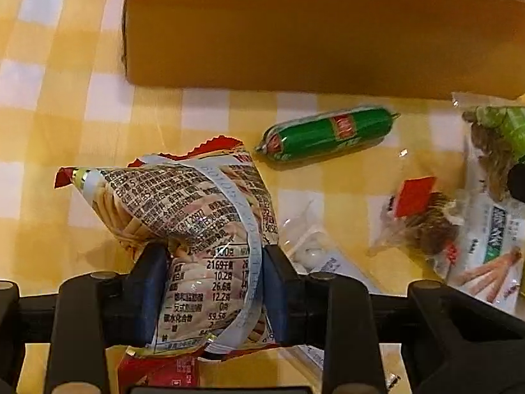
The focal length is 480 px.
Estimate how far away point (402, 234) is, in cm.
27.2
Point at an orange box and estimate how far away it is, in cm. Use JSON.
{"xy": [479, 3], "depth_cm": 21.1}
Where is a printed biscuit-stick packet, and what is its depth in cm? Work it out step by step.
Position in the image: (207, 202)
Edges: (156, 155), (196, 352)
Span in the image = √((196 - 156)² + (352 - 155)²) = 201 px
True span ≈ 6.3 cm
Depth = focal length × true span / span in the image = 480 × 6.3 / 201 = 15.0 cm
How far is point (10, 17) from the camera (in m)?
0.28
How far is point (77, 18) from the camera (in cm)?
29.4
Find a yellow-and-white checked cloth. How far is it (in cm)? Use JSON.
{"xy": [8, 87], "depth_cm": 26.6}
